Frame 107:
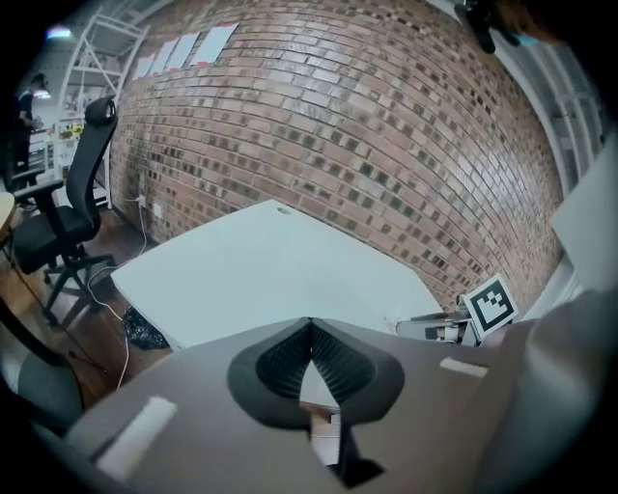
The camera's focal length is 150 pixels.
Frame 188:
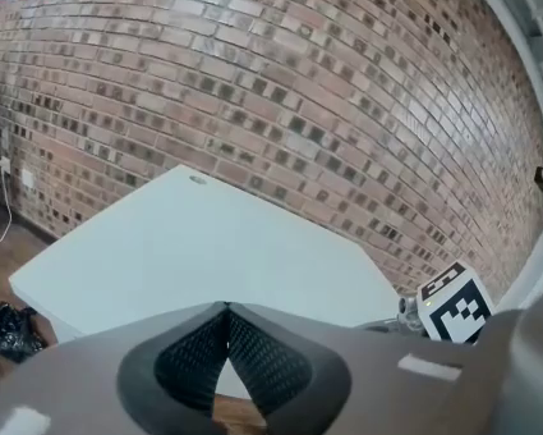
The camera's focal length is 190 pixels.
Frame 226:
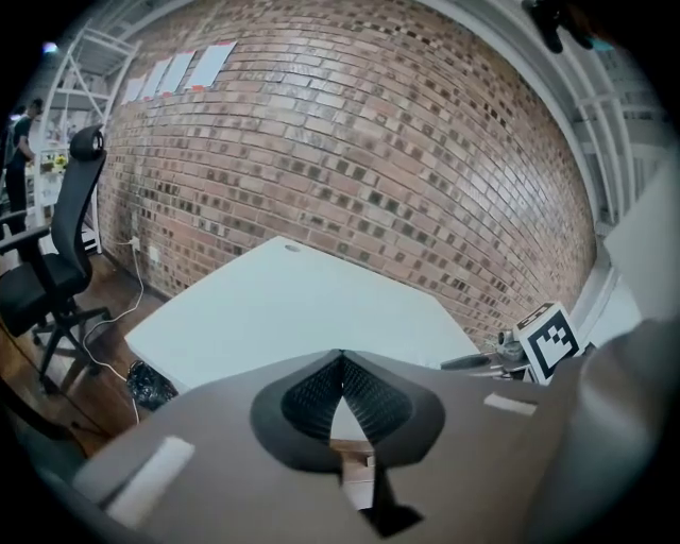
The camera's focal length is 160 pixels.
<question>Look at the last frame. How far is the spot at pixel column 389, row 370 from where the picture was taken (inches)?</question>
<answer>3.0 inches</answer>
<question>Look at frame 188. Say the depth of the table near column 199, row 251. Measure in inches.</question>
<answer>11.5 inches</answer>
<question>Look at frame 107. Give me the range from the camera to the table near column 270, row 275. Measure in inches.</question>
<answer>9.5 inches</answer>
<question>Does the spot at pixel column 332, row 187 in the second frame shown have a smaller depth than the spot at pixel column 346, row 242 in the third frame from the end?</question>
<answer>Nope</answer>
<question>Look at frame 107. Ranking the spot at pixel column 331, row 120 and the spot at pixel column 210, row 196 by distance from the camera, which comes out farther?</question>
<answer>The spot at pixel column 210, row 196</answer>
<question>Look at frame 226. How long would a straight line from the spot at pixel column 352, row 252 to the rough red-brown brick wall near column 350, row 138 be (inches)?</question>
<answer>18.0 inches</answer>
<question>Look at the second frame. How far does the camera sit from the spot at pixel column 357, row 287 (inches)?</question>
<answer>19.0 inches</answer>
